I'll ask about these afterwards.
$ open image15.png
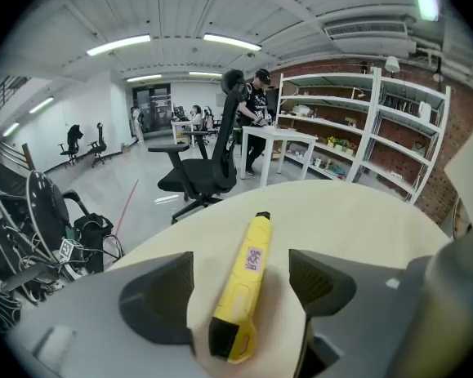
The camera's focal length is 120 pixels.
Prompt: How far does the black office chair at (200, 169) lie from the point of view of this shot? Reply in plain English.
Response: The estimated depth of the black office chair at (200, 169) from the camera is 3.2 ft.

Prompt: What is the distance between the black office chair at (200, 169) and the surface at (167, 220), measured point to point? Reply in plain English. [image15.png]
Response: As the crow flies, the black office chair at (200, 169) to the surface at (167, 220) is 2.0 ft.

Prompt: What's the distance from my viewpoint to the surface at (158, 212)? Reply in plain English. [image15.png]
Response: From where the picture was taken, the surface at (158, 212) is about 3.9 ft away.

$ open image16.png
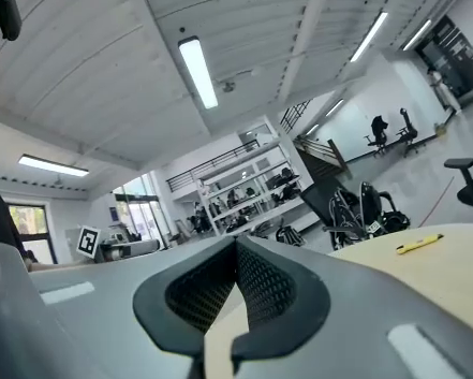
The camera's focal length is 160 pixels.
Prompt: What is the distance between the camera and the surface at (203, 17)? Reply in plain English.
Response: The surface at (203, 17) sits 3.4 ft from the camera.

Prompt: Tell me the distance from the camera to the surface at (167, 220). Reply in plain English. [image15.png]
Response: Along the camera's viewing axis, the surface at (167, 220) is 3.6 ft out.

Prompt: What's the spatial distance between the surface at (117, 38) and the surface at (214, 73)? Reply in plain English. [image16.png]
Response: The distance of the surface at (117, 38) from the surface at (214, 73) is about 4.4 ft.

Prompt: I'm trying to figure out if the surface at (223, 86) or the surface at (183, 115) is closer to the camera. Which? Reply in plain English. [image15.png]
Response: Looking at the surface at (223, 86) and the surface at (183, 115), the camera sits closer to the surface at (223, 86).

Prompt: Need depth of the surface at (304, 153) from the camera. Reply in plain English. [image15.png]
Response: The z-distance from the camera to the surface at (304, 153) is 8.0 ft.

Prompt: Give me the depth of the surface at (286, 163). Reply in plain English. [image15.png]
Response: From the lens, the surface at (286, 163) is about 8.3 ft away.

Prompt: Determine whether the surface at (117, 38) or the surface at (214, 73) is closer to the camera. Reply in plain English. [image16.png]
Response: The nearer to the camera, of the surface at (117, 38) and the surface at (214, 73), is the surface at (117, 38).

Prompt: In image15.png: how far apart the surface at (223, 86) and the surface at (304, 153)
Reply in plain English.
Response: The distance from the surface at (223, 86) to the surface at (304, 153) is 8.1 ft.

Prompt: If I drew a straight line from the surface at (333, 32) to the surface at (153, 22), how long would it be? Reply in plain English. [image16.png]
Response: The distance from the surface at (333, 32) to the surface at (153, 22) is 9.5 ft.

